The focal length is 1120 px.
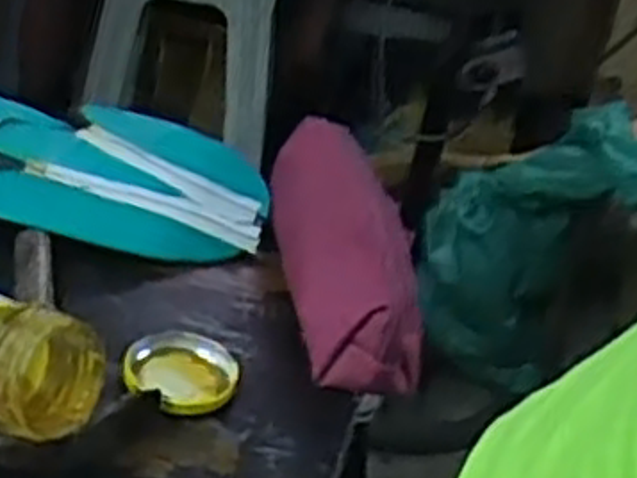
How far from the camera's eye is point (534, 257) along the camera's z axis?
64.76 inches

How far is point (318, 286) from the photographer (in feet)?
2.124

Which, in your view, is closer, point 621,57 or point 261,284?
point 261,284

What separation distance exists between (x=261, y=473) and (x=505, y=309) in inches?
45.07

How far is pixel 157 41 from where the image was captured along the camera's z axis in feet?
7.439

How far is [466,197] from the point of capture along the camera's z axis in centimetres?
165.5

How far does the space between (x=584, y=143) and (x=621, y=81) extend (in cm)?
34.9

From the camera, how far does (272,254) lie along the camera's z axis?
2.341ft

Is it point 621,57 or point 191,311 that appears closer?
point 191,311

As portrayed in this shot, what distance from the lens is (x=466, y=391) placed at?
5.506 ft

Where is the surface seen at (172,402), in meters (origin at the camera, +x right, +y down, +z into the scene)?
(-0.076, 0.084, 0.580)

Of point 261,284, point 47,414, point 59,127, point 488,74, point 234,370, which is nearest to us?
point 47,414

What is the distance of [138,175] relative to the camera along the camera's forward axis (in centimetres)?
73.8

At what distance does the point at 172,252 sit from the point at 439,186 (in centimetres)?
113.7

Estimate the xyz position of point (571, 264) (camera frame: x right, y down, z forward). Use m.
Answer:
(0.361, 0.036, 1.648)

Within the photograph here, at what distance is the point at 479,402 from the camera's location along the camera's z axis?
1676 mm

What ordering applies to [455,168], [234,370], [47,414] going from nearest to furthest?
[47,414]
[234,370]
[455,168]

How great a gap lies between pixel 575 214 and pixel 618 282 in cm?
12.7

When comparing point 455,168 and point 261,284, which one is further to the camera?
point 455,168

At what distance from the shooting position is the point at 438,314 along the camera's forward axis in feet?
5.468

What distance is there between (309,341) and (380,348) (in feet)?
0.184

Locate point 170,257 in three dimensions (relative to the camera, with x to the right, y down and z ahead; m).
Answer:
(-0.091, 0.012, 0.687)

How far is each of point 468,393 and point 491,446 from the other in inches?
53.52
